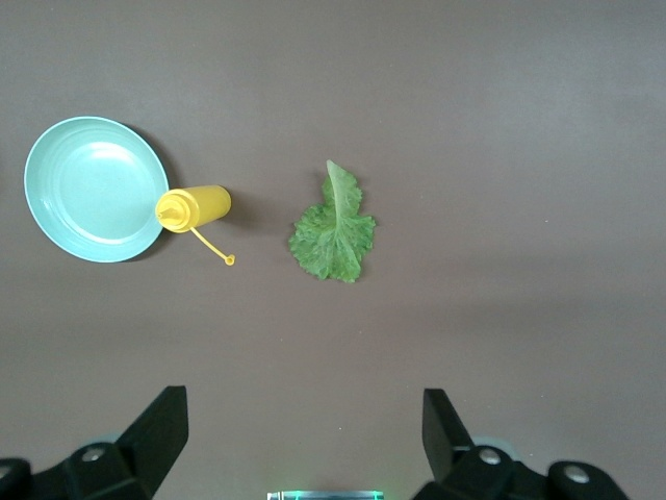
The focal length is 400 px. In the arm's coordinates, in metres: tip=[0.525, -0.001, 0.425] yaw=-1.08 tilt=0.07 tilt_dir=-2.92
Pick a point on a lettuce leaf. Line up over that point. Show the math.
Lettuce leaf: pixel (329, 244)
Where the gripper would land: (330, 240)
Offset right in the image ≈ -0.001 m
Offset up in the image ≈ -0.005 m
Image right, in the arm's axes = (cos(yaw), sin(yaw)) = (cos(-1.08), sin(-1.08)) = (0.471, -0.882)
Image up, in the arm's axes = (-sin(yaw), cos(yaw)) = (0.882, 0.471)
Move = offset right × image right + offset up × image up = -0.001 × (0.471, -0.882) + (-0.005) × (0.882, 0.471) = (-0.005, -0.001) m
New position = tip + move = (0.525, -0.001) + (-0.005, -0.001) = (0.520, -0.002) m
Distance to move = √((-0.005)² + (-0.001)²) = 0.005 m
Lined up before moving (within 0.02 m)? 0.005 < 0.02, so yes
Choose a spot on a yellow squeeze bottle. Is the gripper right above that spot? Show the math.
Yellow squeeze bottle: pixel (185, 208)
Where the gripper would land: (330, 240)
Offset right in the image ≈ -0.151 m
Offset up in the image ≈ 0.056 m
Image right, in the arm's axes = (cos(yaw), sin(yaw)) = (cos(-1.08), sin(-1.08)) = (0.471, -0.882)
Image up, in the arm's axes = (-sin(yaw), cos(yaw)) = (0.882, 0.471)
Move = offset right × image right + offset up × image up = -0.151 × (0.471, -0.882) + 0.056 × (0.882, 0.471) = (-0.022, 0.160) m
New position = tip + move = (0.525, -0.001) + (-0.022, 0.160) = (0.503, 0.159) m
Distance to move = √((-0.022)² + 0.160²) = 0.162 m
Lined up (within 0.02 m)? 0.162 ≥ 0.02, so no
